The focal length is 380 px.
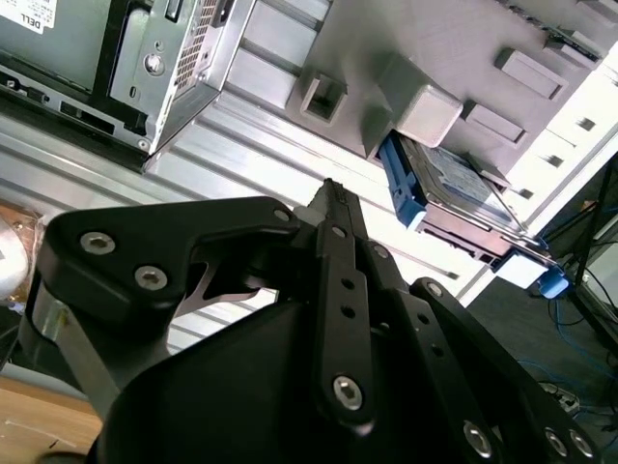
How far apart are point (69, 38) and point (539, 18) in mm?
318

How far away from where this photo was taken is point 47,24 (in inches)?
6.95

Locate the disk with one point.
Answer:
(454,188)

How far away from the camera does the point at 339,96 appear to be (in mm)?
301

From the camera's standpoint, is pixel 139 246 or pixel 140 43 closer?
pixel 139 246

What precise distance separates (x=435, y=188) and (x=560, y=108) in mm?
184

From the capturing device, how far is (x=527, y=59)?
299 millimetres

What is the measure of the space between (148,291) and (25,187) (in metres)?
0.428

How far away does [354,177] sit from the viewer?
0.380 meters

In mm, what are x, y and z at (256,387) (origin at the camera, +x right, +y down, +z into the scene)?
(-9, 27, 66)

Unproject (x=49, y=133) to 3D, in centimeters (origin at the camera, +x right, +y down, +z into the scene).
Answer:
(-13.0, -4.8, 19.1)

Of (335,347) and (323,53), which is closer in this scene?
(335,347)

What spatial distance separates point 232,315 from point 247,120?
245mm

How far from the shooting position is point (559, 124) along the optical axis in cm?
34.2

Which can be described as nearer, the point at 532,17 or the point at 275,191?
the point at 532,17

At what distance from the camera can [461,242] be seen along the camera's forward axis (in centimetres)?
23.4

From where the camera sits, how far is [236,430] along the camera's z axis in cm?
5.7

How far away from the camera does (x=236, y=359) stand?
6.9 cm
